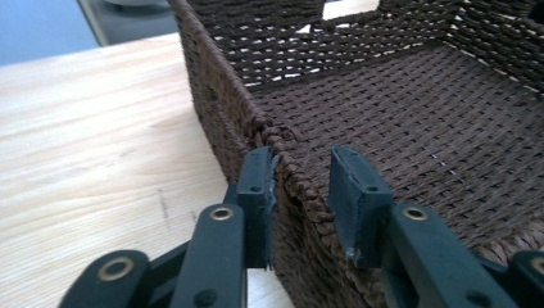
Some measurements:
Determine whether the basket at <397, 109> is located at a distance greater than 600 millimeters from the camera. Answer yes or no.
No
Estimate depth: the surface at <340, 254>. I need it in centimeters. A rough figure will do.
Roughly 8 centimeters
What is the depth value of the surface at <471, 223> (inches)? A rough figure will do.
Roughly 9 inches
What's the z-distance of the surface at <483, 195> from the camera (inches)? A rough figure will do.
Roughly 9 inches
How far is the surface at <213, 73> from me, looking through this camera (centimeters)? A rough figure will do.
Roughly 17 centimeters
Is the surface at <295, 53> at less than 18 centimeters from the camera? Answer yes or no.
No
